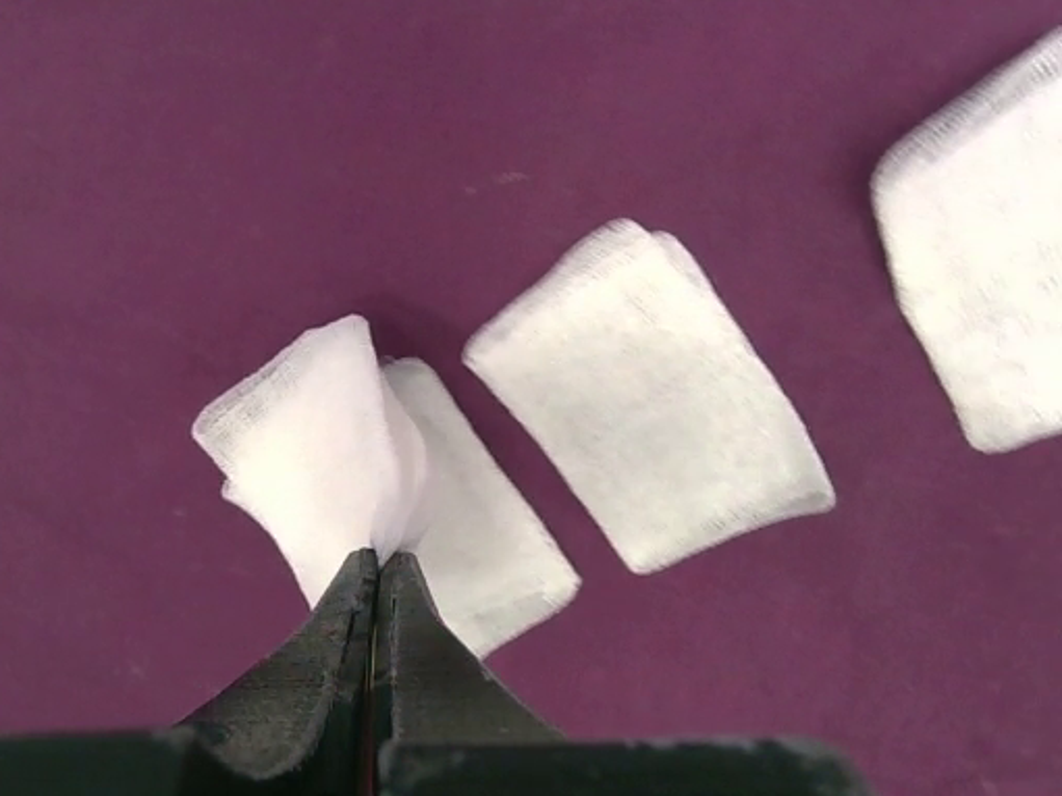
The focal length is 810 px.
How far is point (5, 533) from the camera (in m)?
0.24
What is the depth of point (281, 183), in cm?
18.4
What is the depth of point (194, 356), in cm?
20.3
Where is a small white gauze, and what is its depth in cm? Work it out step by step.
Location: (622, 364)
Edges: (549, 272), (753, 529)
Size in pixels = sqrt((753 - 549)^2 + (529 - 272)^2) = 328 px
Actual size: about 7.1 cm
Distance = focal length * actual size / size in pixels = 810 * 7.1 / 328 = 17.5 cm
